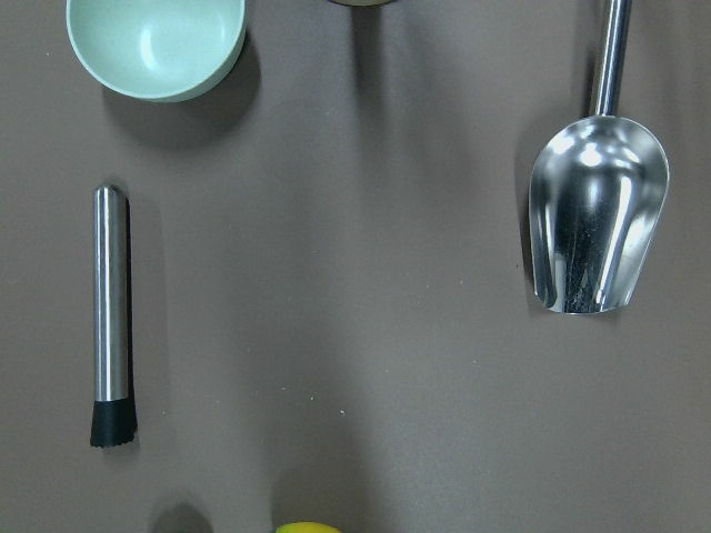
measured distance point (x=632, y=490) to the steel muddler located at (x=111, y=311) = 43.2 cm.
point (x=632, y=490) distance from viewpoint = 39.9 cm.
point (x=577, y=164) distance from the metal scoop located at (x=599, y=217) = 4.2 cm.
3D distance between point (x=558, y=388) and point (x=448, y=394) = 8.6 cm.
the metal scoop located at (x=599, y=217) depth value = 37.8 cm.
